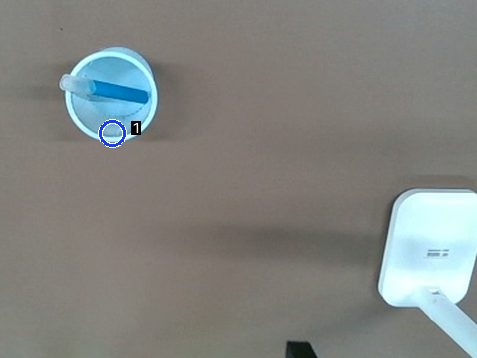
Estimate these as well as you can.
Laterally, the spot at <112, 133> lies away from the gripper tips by 5 cm to the left.
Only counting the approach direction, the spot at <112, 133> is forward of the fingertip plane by 36 cm.
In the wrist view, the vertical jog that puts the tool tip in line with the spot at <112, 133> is 6 cm up.
